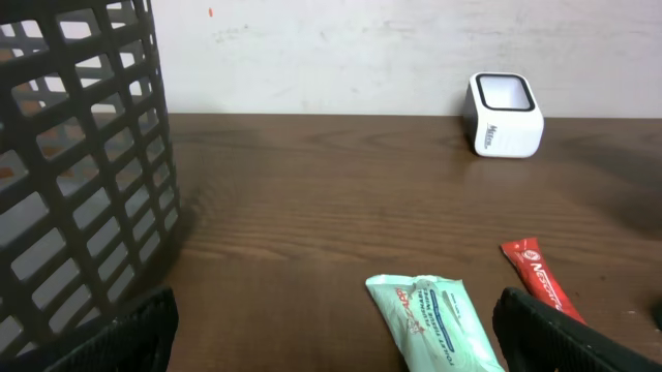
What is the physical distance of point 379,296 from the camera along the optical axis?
0.265 metres

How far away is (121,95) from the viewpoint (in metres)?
0.202

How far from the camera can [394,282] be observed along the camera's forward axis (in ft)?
0.882

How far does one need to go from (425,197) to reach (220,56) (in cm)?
40.3

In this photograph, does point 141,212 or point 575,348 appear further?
point 141,212

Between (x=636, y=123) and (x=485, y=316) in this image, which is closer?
(x=485, y=316)

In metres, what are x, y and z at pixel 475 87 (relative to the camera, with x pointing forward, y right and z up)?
(0.489, 0.205, 0.145)

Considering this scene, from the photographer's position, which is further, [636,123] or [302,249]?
[636,123]

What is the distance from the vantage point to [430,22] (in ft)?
1.697

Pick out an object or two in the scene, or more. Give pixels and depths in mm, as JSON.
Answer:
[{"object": "pale green wipes pack", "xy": [434, 320], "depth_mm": 234}]

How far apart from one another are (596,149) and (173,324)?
60.7 cm

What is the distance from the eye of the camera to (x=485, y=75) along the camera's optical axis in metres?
0.503

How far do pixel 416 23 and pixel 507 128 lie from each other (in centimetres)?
21.5

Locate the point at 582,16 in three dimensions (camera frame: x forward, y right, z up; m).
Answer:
(0.508, 0.379, 0.261)

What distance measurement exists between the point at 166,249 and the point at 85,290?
124 millimetres

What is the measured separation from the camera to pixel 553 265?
1.030 feet

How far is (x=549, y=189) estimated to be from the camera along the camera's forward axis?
415 millimetres

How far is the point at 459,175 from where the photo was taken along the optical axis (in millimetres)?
441
